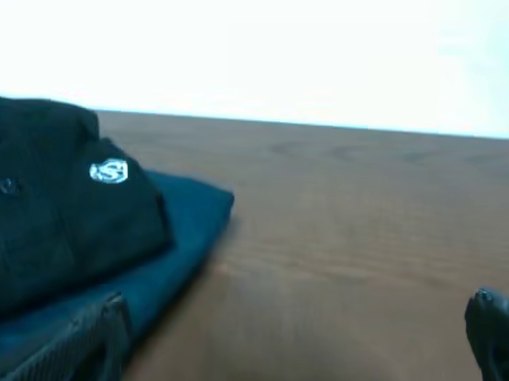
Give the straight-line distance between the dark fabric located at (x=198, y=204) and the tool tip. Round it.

about 22 cm

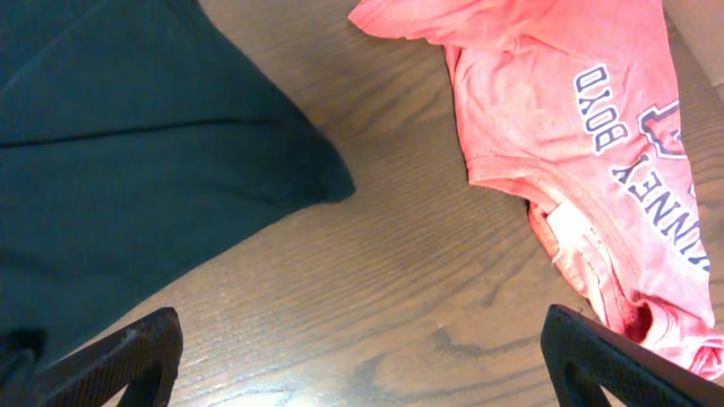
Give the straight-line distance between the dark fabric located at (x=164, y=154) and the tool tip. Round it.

about 29 cm

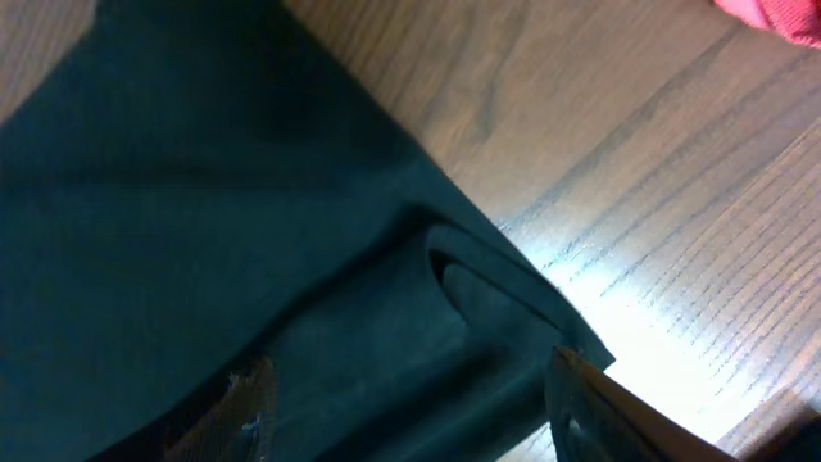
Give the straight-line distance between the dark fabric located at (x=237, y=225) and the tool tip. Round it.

about 12 cm

